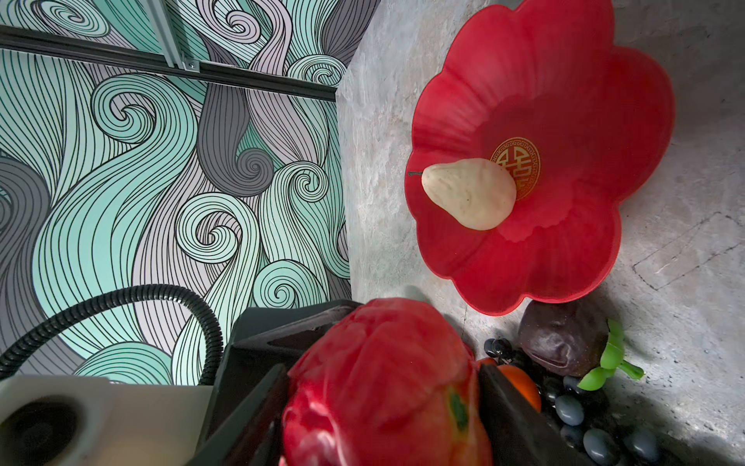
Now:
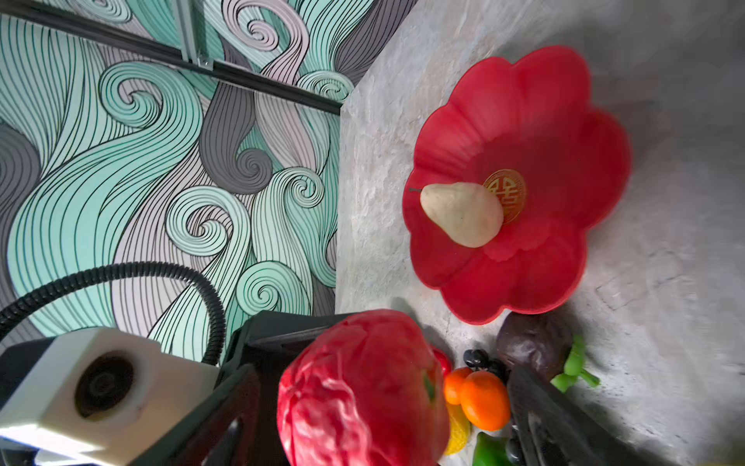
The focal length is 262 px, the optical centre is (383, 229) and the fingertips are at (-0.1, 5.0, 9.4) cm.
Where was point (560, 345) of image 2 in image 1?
[593, 336]
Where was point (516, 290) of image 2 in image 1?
[537, 275]
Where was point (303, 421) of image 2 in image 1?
out of view
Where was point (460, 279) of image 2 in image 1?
[473, 266]
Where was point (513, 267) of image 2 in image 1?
[532, 248]
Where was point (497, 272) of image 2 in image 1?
[513, 255]
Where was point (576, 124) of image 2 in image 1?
[597, 71]
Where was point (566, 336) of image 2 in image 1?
[600, 324]
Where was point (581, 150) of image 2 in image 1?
[605, 103]
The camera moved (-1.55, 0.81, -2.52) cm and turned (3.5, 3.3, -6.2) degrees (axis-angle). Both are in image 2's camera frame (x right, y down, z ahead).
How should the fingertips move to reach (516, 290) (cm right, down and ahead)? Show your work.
Same point in image 1: (537, 275)
Lens distortion: small, but non-square pixels can throw off triangulation
Depth by eye: about 24.5 cm
Right of the camera: about 12.4 cm
Down from the camera: about 5.3 cm
Offset = (right, down, depth) - fingertips = (12.4, 5.3, 24.5) - (-0.1, 5.0, 9.4) = (12.5, 0.3, 15.1) cm
Between the fingers? no
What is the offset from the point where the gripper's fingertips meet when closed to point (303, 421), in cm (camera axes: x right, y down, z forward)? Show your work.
Same point in image 1: out of view, so can't triangulate
Depth by eye: about 9.6 cm
Right of the camera: about -2.9 cm
Down from the camera: about 6.6 cm
Offset = (right, down, depth) - fingertips = (-2.9, 6.6, 9.6) - (-0.1, 5.0, 9.4) = (-2.8, 1.6, 0.2) cm
Between the fingers? maybe
